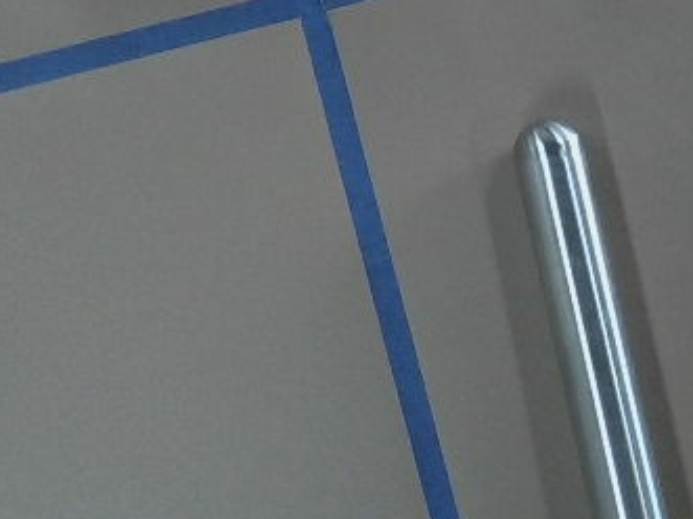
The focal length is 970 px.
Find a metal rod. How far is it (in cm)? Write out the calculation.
Pixel: (551, 164)
Edges: (568, 395), (635, 380)
Size in pixels = sqrt((635 - 568)**2 + (395 - 380)**2) = 69 px
Actual size ~ 2.3 cm
Depth = focal length * actual size / size in pixels = 970 * 2.3 / 69 = 32.3 cm
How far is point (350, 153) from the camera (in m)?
0.339
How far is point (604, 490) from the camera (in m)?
0.329
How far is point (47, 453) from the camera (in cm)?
33.6
